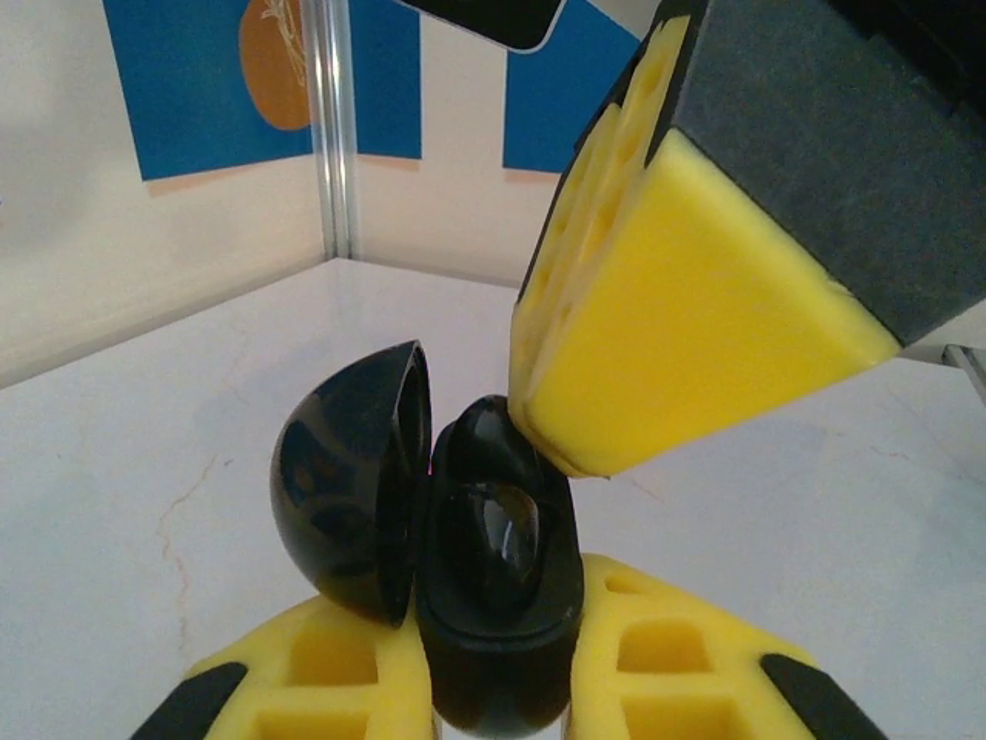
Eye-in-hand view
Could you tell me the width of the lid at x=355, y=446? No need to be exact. 2 centimetres
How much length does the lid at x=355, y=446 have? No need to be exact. 3 centimetres
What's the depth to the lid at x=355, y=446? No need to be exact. 7 centimetres
